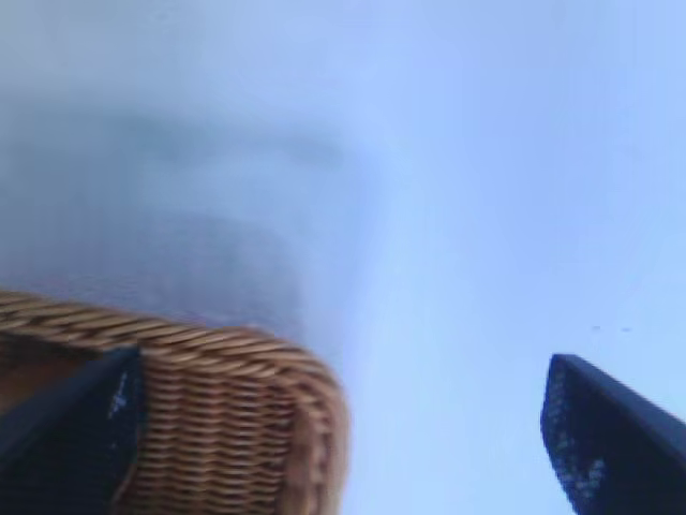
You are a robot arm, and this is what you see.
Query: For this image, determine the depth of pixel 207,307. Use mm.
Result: 295 mm
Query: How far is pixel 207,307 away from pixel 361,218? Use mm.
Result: 96 mm
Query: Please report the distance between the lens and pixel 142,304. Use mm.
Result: 296 mm
